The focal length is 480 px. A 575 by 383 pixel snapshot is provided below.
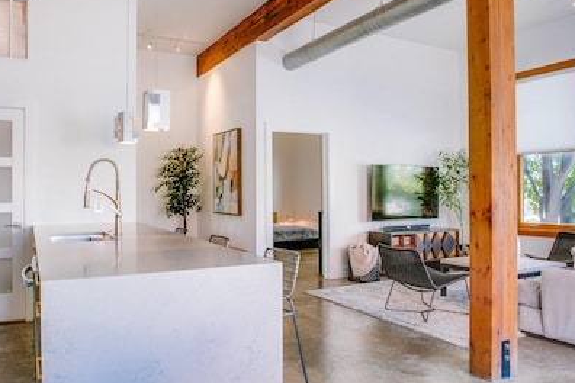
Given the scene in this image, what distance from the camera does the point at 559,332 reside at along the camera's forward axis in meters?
3.95

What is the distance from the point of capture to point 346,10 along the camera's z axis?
20.7ft

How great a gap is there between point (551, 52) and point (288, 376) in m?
6.16

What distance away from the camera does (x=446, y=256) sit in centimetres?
738

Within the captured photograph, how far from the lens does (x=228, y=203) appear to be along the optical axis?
7.18m

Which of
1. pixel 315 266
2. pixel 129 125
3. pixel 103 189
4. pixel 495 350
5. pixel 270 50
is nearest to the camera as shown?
pixel 495 350

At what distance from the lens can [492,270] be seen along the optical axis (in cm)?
316

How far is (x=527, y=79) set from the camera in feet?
23.7

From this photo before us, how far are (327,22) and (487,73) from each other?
3984mm

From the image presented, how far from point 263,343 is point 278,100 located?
4.93m

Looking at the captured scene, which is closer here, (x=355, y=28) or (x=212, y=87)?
(x=355, y=28)

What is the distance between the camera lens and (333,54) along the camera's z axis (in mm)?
7086

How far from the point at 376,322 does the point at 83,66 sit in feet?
12.7

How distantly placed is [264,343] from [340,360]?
159cm

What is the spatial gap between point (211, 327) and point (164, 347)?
210mm

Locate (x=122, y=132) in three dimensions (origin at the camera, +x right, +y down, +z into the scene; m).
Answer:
(-1.41, -0.50, 3.98)

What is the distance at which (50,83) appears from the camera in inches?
180

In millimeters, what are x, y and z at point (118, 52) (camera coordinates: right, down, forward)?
(-1776, -1449, 4892)

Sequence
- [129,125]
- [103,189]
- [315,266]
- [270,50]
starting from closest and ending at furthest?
1. [129,125]
2. [103,189]
3. [270,50]
4. [315,266]

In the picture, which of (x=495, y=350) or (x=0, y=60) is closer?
(x=495, y=350)

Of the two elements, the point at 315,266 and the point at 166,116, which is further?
the point at 315,266

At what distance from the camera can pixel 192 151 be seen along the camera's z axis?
7826mm

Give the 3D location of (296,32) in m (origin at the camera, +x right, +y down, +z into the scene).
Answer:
(0.12, -2.24, 6.75)
